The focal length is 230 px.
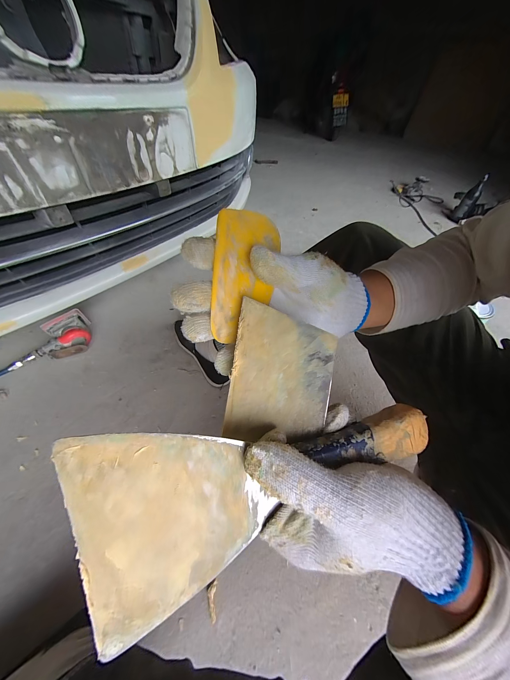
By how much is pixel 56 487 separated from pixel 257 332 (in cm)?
57.8

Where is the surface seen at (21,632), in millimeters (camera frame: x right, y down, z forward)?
(-332, 416, 323)

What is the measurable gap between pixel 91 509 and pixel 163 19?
0.863 meters

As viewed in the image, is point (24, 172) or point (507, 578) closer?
point (507, 578)

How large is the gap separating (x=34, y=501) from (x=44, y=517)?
0.041 metres

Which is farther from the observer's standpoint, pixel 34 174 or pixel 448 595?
pixel 34 174

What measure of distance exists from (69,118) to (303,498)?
562 millimetres

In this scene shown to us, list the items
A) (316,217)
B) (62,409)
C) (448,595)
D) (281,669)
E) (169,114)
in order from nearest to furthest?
(448,595), (281,669), (169,114), (62,409), (316,217)

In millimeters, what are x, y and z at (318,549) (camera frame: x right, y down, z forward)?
(38, 124, 135)

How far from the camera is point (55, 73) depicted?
0.333 m

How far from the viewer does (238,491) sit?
14.4cm

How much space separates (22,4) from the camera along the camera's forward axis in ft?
1.177

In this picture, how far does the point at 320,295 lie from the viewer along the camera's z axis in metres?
0.190

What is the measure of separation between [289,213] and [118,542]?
1.646 meters

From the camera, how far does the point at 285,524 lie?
0.142 m

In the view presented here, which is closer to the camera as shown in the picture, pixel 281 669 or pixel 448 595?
pixel 448 595

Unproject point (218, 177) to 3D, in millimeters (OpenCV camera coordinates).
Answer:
(-111, -489, 682)

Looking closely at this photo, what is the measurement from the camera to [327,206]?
1618 mm

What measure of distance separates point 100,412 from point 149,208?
0.504 metres

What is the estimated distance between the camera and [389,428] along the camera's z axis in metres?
0.162

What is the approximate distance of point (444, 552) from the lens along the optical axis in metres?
0.130

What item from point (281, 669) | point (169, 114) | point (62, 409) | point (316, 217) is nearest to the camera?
point (281, 669)

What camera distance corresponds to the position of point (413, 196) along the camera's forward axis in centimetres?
180.1
